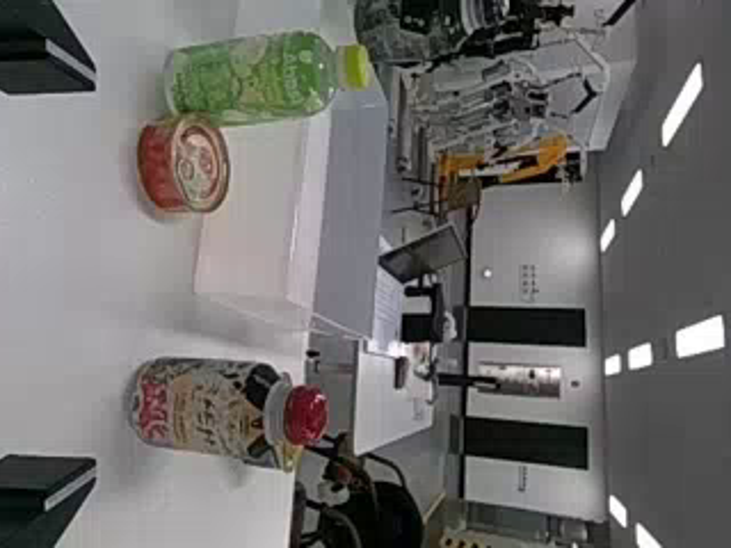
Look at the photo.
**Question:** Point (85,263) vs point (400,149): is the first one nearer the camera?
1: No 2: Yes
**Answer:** 2

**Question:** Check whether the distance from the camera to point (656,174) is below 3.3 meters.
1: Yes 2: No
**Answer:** 2

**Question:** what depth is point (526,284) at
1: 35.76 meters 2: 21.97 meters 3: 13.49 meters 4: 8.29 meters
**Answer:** 4

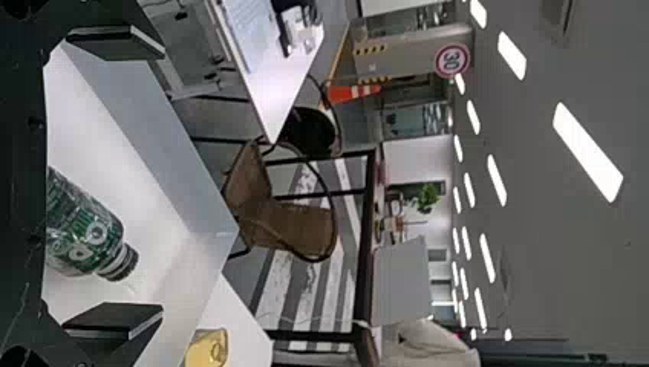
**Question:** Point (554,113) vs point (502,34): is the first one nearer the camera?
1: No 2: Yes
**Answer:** 2

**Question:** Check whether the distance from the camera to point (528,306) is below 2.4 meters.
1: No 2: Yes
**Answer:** 1

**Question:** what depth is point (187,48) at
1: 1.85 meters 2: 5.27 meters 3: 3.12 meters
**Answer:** 1

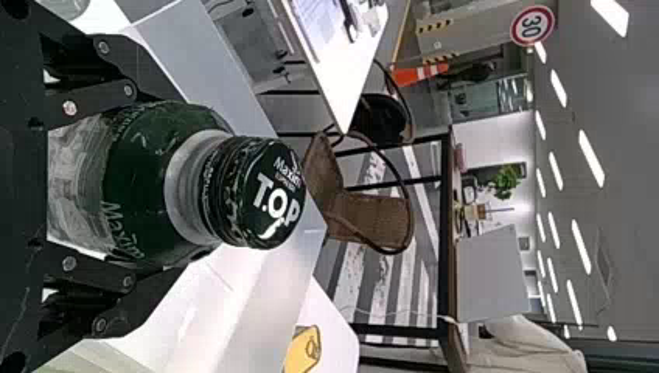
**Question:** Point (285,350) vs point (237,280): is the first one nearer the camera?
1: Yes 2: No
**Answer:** 1

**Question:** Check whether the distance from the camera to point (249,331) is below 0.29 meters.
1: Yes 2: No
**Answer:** 2

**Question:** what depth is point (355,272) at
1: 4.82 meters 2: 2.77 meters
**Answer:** 2

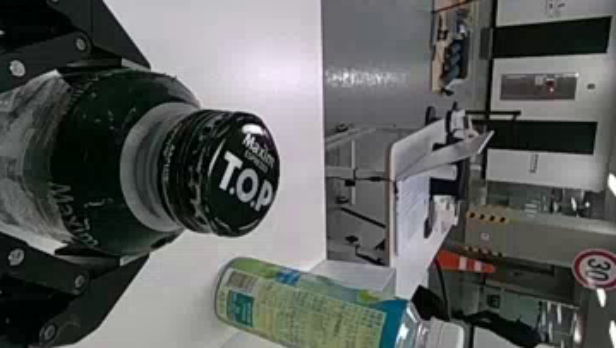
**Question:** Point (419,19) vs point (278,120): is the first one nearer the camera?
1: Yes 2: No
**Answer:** 2

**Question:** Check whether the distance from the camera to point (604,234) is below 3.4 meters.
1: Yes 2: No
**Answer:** 2

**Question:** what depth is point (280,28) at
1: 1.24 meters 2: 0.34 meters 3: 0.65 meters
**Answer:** 2

